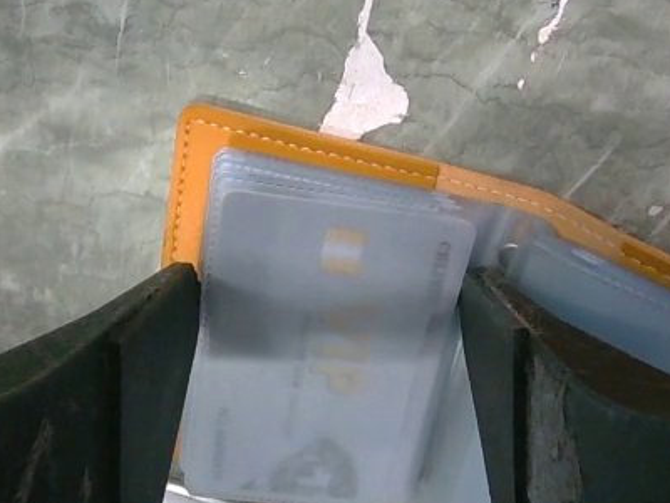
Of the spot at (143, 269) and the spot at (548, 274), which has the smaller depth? spot at (548, 274)
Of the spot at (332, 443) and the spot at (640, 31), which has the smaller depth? spot at (640, 31)
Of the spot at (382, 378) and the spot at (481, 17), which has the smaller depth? spot at (481, 17)
